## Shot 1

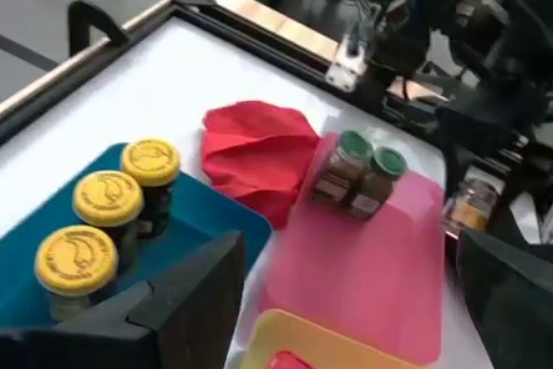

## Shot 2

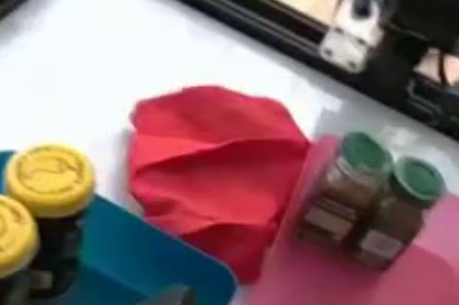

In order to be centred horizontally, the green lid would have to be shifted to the left.
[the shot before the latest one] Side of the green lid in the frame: right.
